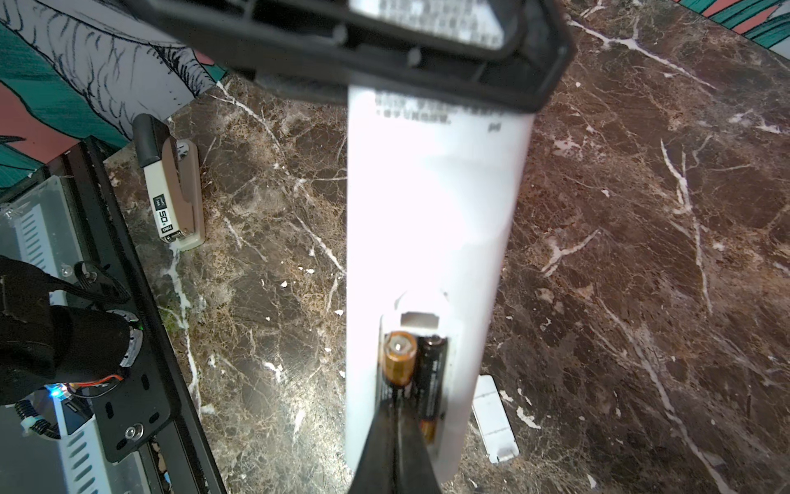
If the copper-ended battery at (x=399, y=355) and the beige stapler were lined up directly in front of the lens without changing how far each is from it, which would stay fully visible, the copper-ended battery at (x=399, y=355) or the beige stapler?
The copper-ended battery

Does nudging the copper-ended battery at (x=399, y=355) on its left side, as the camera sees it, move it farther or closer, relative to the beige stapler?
Farther

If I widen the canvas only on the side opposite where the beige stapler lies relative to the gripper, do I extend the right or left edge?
Right

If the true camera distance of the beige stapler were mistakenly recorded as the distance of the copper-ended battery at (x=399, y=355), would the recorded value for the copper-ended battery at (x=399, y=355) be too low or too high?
Too high

